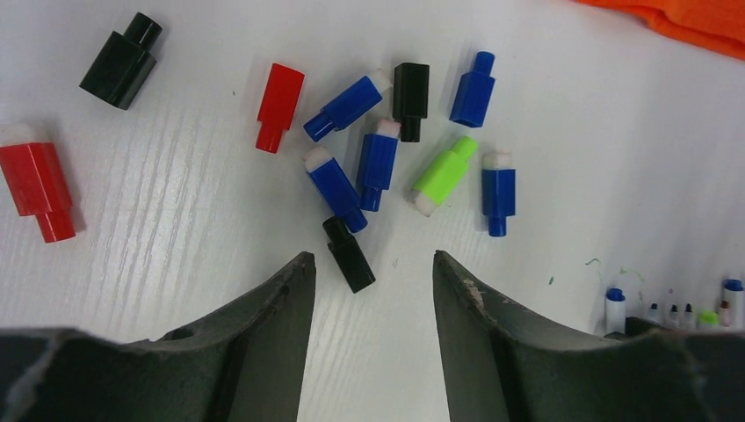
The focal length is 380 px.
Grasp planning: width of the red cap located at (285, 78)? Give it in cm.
1.3
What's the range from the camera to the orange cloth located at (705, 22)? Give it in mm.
212
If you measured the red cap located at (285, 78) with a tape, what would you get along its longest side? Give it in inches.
1.3
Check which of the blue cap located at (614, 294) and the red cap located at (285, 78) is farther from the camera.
blue cap
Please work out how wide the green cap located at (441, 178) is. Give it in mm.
15
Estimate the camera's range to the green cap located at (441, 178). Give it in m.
0.172
